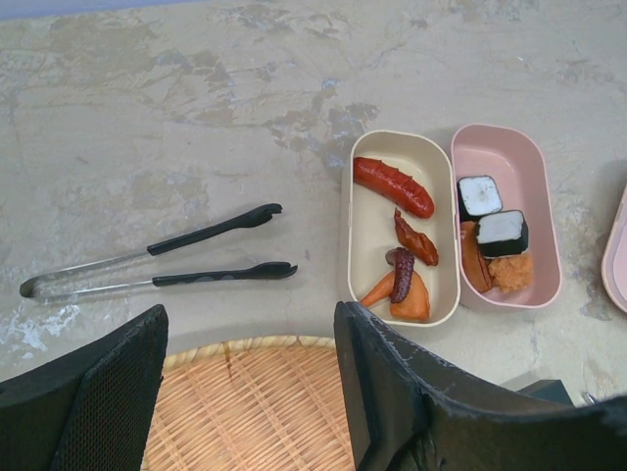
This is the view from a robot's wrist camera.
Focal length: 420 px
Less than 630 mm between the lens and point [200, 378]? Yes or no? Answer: Yes
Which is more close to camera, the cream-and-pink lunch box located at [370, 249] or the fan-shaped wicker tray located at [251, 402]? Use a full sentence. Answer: Between the fan-shaped wicker tray located at [251, 402] and the cream-and-pink lunch box located at [370, 249], the nearer to the camera turns out to be the fan-shaped wicker tray.
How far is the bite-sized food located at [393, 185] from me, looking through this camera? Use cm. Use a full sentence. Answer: Looking through the camera, the bite-sized food located at [393, 185] is about 41.9 cm away.
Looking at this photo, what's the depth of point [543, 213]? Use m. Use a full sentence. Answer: In this image, the depth of point [543, 213] is roughly 0.433 m.
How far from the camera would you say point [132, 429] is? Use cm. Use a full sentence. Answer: The distance from the camera to point [132, 429] is 10.5 cm.
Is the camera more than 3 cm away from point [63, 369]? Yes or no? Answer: Yes
